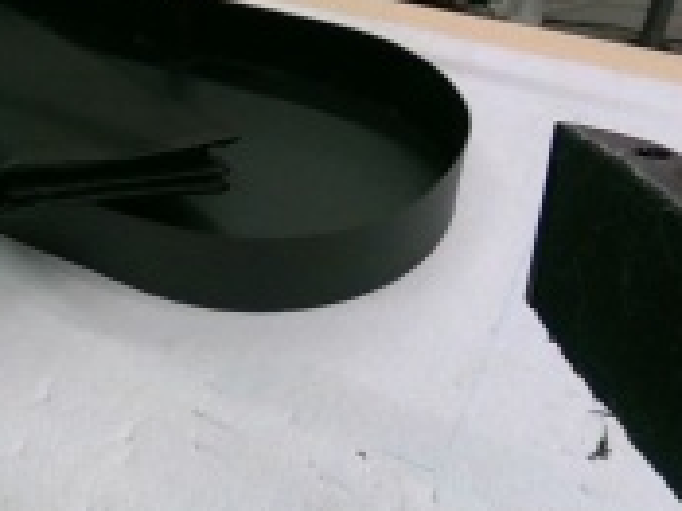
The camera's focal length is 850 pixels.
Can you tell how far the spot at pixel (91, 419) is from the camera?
Looks like 22.7 centimetres.
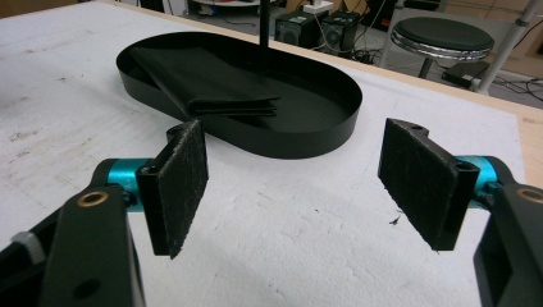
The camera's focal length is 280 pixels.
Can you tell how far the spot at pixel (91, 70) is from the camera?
Looks like 36.3 centimetres.
